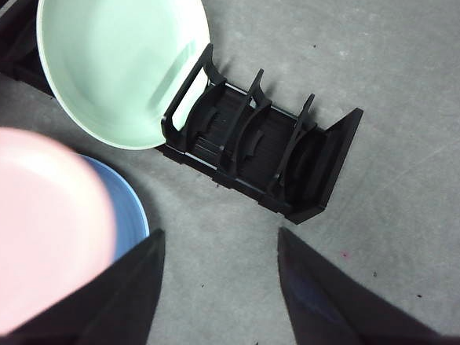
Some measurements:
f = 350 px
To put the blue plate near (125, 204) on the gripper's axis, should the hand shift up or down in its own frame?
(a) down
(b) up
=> (a)
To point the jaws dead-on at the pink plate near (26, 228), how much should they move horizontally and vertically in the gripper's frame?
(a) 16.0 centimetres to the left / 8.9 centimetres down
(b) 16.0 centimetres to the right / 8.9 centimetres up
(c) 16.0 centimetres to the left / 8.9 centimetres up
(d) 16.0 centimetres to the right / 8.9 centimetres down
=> (a)
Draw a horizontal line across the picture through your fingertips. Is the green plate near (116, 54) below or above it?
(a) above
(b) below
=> (a)
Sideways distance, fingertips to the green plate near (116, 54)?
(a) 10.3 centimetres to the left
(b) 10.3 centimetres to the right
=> (a)
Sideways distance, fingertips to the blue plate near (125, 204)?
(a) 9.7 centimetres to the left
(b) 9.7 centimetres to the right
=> (a)
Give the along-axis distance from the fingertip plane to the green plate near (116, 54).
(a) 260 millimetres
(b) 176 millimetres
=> (a)
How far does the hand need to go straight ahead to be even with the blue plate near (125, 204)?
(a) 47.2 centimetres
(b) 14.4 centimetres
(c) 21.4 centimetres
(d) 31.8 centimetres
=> (c)
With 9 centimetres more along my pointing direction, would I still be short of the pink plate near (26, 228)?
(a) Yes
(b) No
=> (a)
